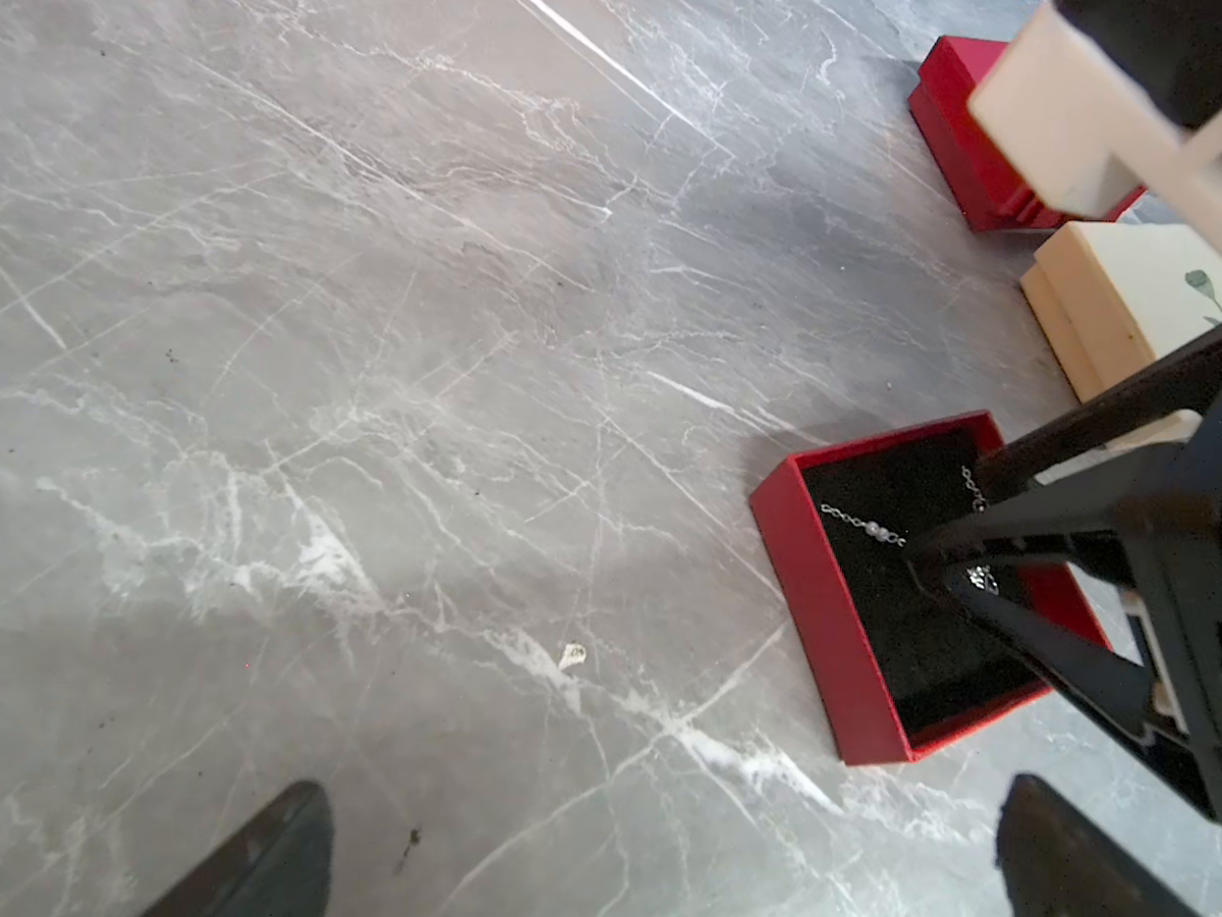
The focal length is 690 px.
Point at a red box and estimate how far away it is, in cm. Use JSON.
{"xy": [993, 194], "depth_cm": 30.6}
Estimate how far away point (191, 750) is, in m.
0.16
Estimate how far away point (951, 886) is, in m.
0.19
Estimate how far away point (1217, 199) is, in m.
0.10
